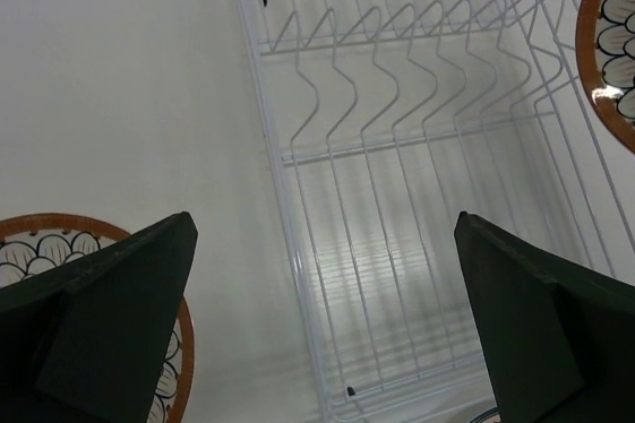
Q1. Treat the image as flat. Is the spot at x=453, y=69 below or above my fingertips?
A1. above

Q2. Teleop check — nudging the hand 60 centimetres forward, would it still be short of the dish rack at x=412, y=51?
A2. no

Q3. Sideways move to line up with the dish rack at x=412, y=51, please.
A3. right 7.9 centimetres

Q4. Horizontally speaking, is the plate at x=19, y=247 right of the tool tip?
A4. no

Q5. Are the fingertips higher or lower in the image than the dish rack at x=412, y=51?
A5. lower

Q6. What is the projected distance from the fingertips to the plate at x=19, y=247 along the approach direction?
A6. 7.8 centimetres

